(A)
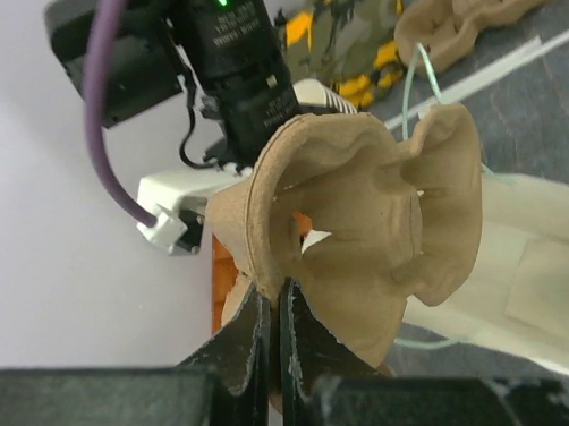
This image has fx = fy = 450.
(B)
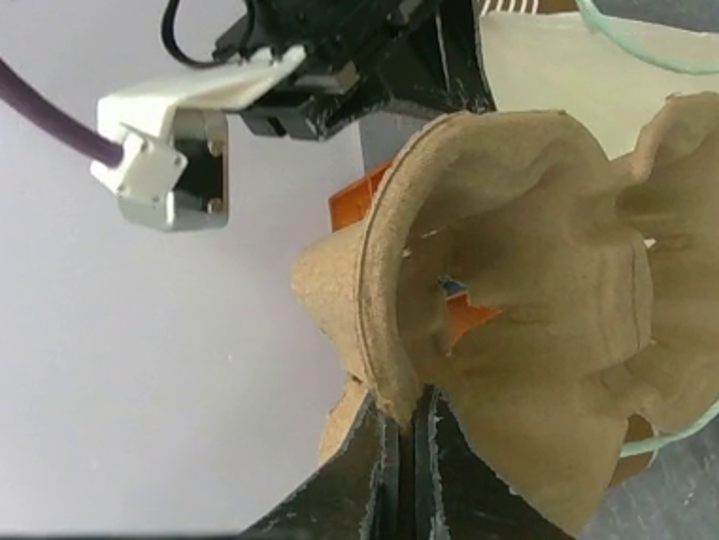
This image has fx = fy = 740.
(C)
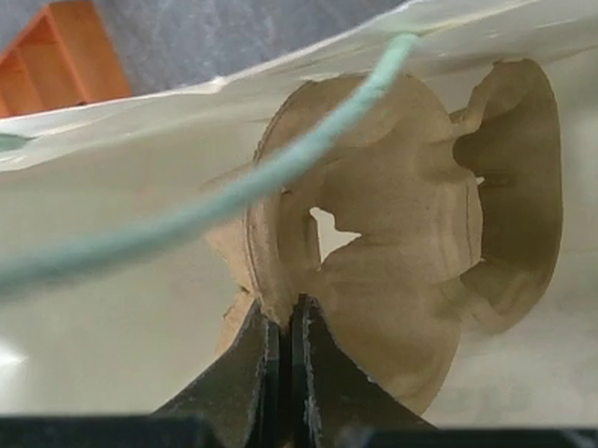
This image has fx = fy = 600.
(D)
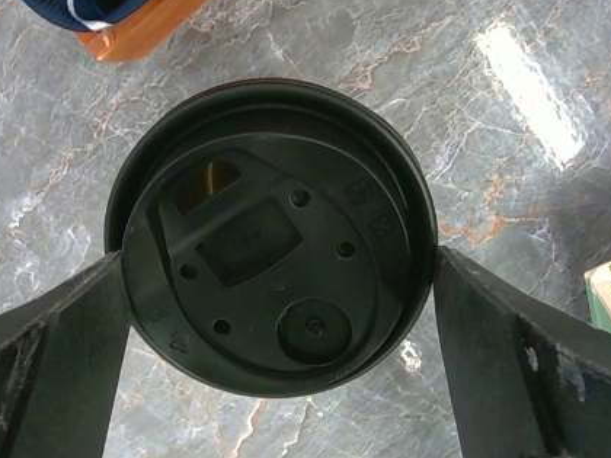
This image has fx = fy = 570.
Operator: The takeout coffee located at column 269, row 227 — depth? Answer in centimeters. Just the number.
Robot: 13.9
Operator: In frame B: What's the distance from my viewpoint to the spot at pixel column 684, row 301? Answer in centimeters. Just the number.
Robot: 21.5
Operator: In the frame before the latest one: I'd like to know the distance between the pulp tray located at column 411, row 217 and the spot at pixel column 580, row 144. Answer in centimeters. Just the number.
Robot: 16.7
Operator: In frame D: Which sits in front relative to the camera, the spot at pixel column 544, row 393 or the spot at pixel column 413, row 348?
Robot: spot at pixel column 544, row 393
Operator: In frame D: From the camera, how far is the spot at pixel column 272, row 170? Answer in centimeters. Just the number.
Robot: 13.4
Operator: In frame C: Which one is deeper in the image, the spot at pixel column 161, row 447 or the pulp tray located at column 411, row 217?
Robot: pulp tray located at column 411, row 217
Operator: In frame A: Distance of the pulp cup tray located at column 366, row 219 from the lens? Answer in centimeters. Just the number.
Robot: 18.7
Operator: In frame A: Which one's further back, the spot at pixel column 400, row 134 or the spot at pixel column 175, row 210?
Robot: spot at pixel column 400, row 134
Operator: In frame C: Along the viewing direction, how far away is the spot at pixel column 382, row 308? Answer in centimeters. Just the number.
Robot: 17.4
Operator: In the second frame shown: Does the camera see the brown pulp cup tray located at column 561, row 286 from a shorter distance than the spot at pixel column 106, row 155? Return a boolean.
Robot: True
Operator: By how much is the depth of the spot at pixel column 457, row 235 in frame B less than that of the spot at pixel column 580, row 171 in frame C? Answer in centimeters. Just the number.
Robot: 12.7
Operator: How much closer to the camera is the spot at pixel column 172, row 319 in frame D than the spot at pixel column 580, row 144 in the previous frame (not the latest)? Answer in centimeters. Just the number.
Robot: 15.0
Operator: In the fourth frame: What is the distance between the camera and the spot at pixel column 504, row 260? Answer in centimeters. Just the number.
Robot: 24.9
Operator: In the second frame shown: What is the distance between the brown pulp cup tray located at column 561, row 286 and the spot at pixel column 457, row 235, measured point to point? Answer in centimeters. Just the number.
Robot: 3.2
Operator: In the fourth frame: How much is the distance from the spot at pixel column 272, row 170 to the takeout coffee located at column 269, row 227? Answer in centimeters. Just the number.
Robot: 1.4
